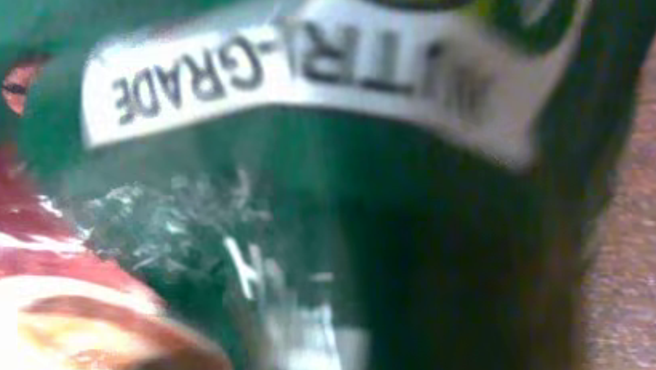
camera-to-point at (x=640, y=335) distance: 10.8 centimetres
camera-to-point at (x=624, y=218) distance: 11.1 centimetres
camera-to-point at (x=644, y=114) distance: 11.3 centimetres
camera-to-point at (x=612, y=348) distance: 10.9 centimetres
